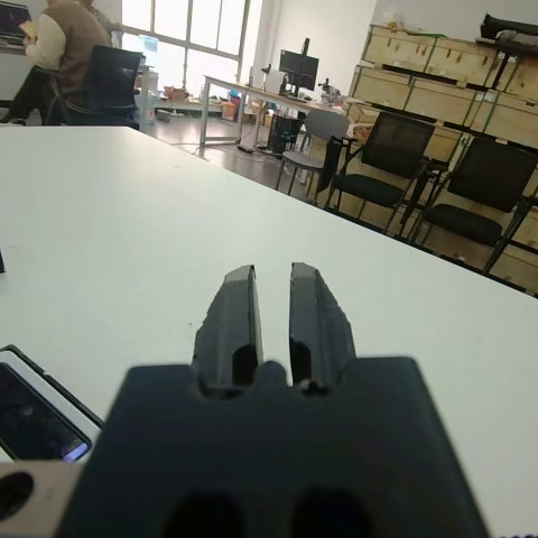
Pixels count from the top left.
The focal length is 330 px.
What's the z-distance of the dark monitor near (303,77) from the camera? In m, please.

4.21m

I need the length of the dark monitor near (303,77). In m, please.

0.51m

